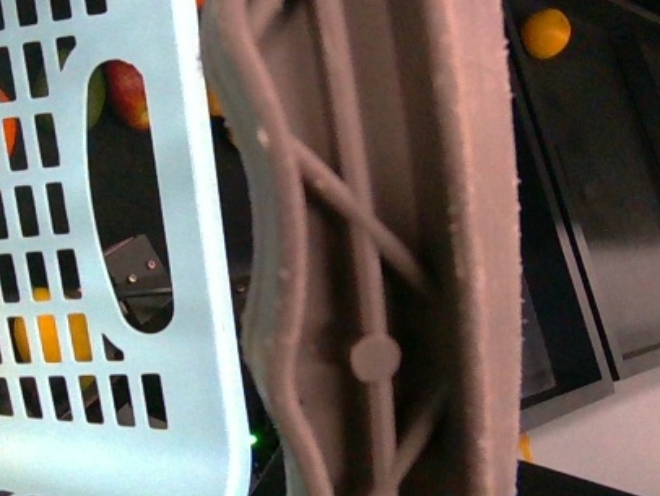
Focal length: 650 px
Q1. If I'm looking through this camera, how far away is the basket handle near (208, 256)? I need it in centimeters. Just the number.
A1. 22.8

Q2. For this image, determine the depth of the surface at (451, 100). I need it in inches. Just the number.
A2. 2.6

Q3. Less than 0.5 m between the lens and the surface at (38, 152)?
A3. yep

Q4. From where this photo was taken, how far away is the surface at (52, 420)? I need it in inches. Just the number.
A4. 10.7

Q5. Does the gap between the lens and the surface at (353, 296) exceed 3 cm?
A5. yep

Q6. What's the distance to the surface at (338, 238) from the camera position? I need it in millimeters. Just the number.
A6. 70

